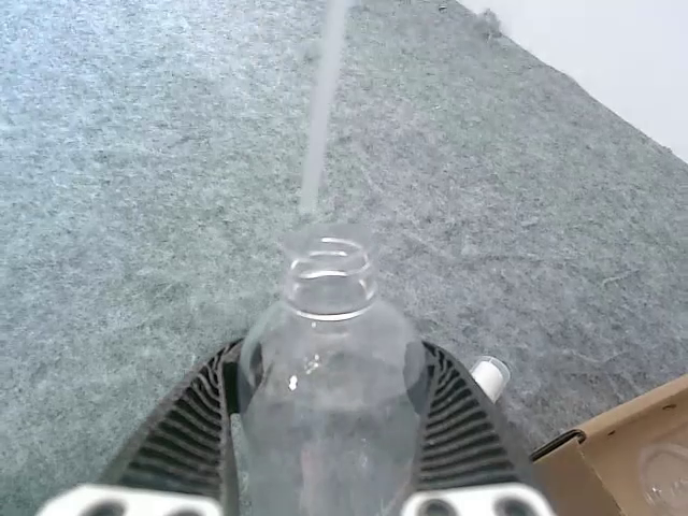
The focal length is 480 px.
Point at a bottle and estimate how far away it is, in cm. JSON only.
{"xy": [333, 376], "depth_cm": 11.5}
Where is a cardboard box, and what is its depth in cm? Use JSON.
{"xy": [619, 464], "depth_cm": 22.9}
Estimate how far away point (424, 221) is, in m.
0.309
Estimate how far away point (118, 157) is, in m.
0.301
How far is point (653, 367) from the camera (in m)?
0.269
